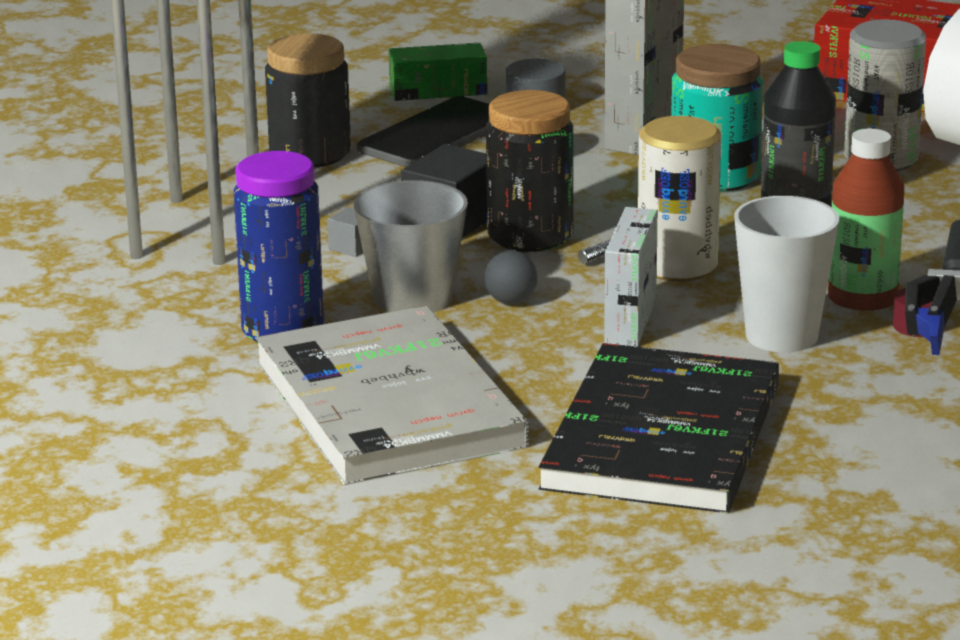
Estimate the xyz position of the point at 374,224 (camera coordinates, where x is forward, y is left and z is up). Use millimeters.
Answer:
(2154, 83, 75)

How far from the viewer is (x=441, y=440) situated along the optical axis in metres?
1.968

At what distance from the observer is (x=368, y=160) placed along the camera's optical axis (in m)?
2.478

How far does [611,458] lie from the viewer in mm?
1942

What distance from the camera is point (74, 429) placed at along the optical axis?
6.660 ft

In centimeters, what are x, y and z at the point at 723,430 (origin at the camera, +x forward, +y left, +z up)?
(197.6, -17.5, -7.9)

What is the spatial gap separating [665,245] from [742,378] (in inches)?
8.32

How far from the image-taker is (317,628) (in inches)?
70.20

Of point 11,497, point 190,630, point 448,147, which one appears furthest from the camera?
point 448,147

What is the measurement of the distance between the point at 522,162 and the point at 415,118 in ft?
1.014

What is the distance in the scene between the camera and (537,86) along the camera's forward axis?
8.342 feet

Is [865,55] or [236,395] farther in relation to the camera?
[865,55]

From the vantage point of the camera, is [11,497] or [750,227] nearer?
[11,497]

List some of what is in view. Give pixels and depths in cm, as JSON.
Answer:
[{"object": "phone", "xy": [429, 131], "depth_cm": 251.6}, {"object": "bottle", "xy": [799, 128], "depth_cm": 231.2}]

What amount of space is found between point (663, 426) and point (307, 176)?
13.44 inches

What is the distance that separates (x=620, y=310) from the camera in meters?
2.127

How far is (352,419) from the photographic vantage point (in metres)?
1.991

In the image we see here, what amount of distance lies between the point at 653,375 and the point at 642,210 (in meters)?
0.176
